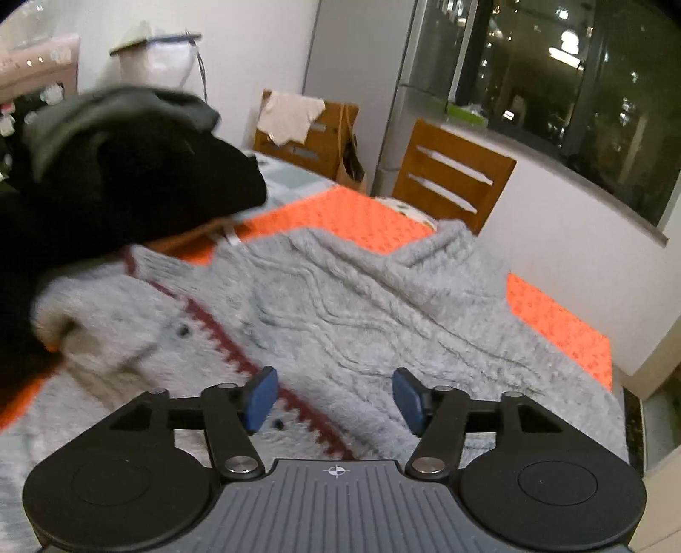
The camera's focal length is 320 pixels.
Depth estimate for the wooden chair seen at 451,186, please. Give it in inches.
40.4

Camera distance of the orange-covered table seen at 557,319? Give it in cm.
38.1

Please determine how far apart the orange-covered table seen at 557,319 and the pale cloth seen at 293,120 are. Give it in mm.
1116

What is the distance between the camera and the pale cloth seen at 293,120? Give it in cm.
109.2

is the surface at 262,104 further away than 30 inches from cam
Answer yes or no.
Yes

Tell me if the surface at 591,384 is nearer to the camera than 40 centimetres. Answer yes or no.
Yes

